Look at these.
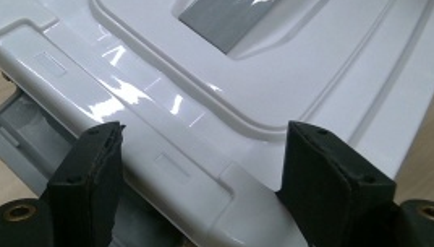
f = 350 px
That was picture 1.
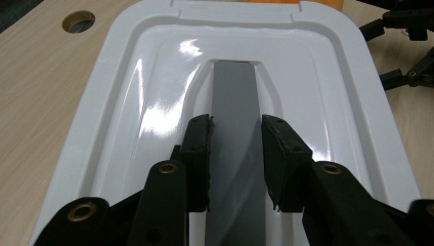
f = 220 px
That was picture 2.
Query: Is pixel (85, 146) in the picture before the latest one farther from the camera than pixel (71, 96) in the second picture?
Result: no
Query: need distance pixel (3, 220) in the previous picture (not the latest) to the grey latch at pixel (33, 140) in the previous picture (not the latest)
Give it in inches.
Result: 3.5
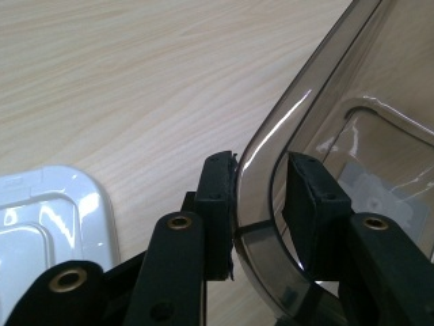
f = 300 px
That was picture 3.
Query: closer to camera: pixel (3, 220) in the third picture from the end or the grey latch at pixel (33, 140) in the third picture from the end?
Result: pixel (3, 220) in the third picture from the end
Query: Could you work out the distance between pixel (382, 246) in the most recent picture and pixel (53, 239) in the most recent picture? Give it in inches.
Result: 7.8
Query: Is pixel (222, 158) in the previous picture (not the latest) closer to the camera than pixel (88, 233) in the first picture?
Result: no
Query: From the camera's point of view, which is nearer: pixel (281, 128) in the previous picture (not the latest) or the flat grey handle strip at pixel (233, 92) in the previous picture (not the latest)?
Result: pixel (281, 128) in the previous picture (not the latest)
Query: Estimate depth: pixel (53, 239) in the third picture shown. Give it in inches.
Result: 7.7
